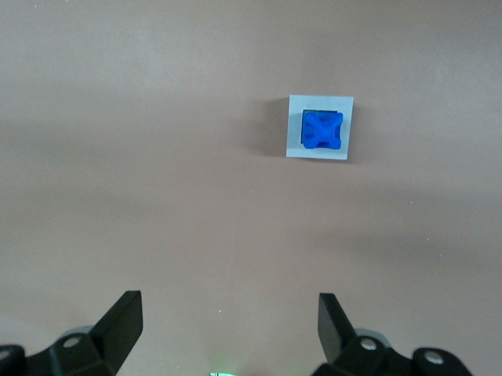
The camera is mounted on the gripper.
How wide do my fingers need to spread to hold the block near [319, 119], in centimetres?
Measured across, the block near [319, 119] comes to 8.9 cm.

